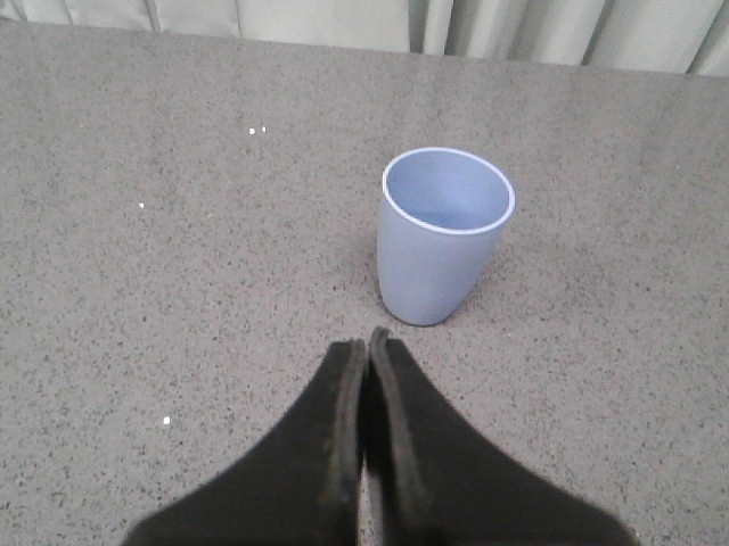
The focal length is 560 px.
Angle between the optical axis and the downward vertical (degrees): 42
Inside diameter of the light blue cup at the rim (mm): 74
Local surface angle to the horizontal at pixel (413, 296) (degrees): 81
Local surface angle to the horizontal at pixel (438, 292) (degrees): 81
